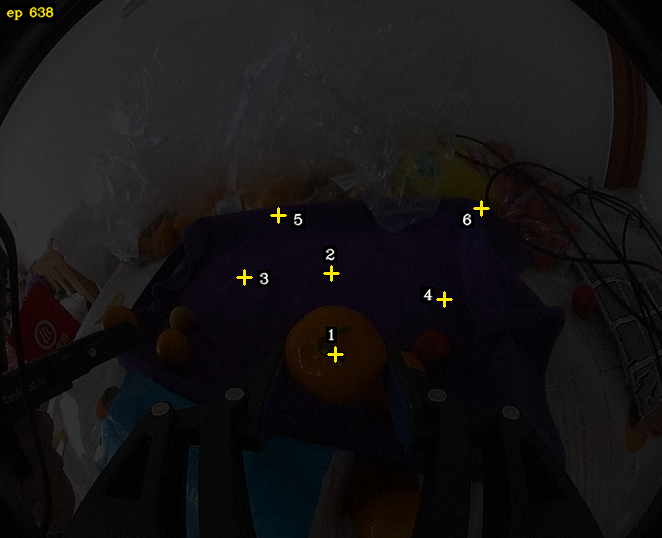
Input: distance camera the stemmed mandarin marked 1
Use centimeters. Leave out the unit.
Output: 9.4
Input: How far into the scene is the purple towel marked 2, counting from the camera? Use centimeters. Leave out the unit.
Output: 22.5
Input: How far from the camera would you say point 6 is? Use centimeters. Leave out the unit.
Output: 19.0
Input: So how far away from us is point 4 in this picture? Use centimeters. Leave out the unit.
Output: 17.9
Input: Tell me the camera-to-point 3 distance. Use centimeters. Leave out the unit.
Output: 24.7
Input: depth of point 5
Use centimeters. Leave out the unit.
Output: 26.8
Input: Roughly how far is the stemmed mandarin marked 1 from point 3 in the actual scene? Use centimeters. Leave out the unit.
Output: 18.2
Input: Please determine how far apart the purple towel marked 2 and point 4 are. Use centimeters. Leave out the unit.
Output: 9.9
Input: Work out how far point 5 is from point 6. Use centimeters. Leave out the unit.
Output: 20.5
